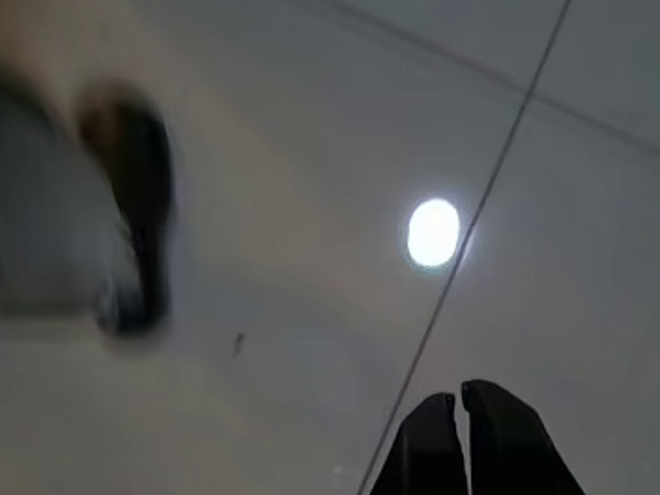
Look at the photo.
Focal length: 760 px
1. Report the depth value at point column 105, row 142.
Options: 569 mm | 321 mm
569 mm
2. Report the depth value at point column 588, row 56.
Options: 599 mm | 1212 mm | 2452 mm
599 mm
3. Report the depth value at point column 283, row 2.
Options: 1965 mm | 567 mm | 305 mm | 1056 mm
567 mm
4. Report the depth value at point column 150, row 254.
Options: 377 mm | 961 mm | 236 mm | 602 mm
602 mm
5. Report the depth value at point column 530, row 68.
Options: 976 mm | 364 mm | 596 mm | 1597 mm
596 mm
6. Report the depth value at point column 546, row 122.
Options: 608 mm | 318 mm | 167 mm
608 mm
